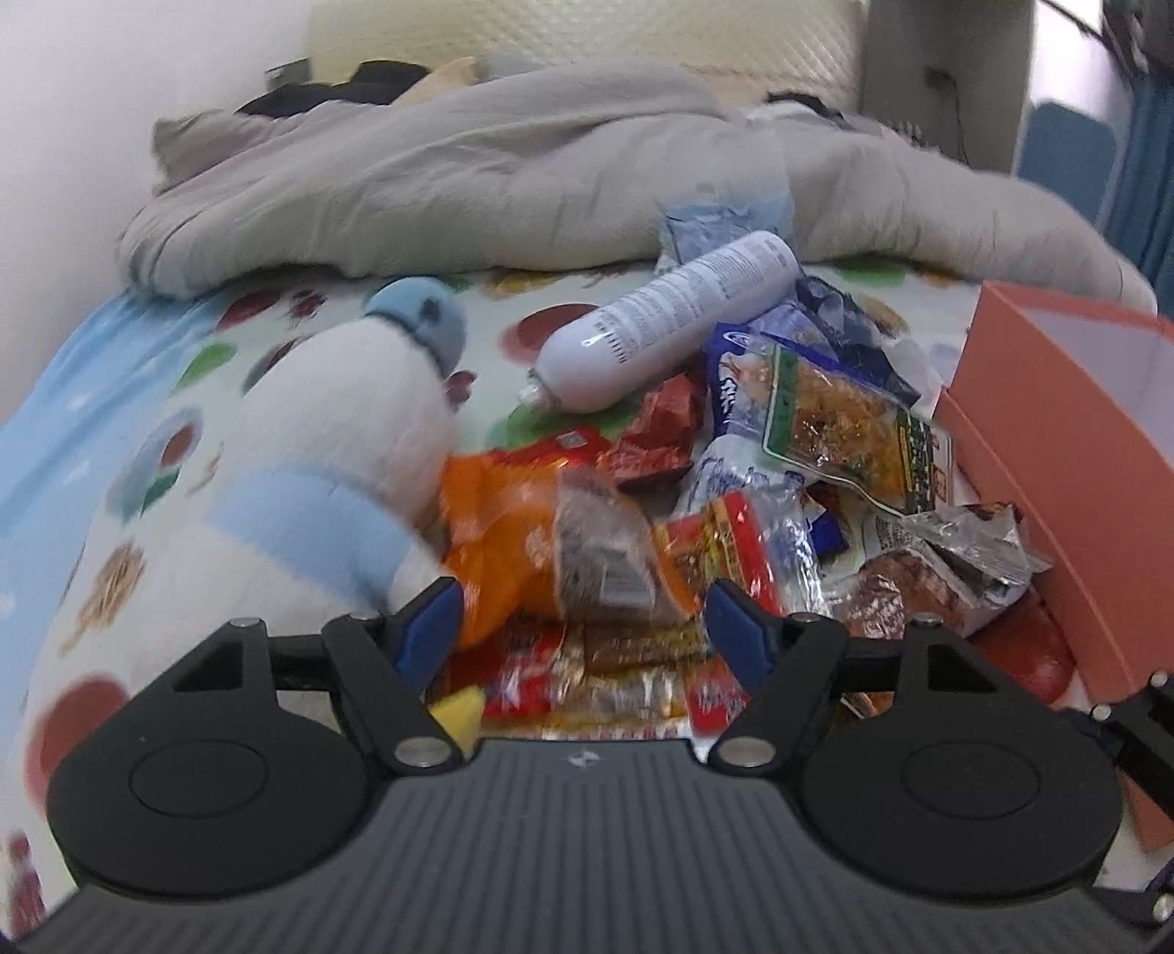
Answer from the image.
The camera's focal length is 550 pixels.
If I put my fingers on the right side of the white bottle @ (629,343), from the camera's view, are they between the white bottle @ (629,343) and the green-labelled packet @ (837,428)?
a) no b) yes

b

On a mirror-reversed display of this view, which side of the green-labelled packet @ (837,428) would the white bottle @ (629,343) show up on, right or left?
a) right b) left

a

Would the horizontal pixel coordinate of the centre be smaller than that of the salmon-pink box @ (1057,402)?
a) no b) yes

b

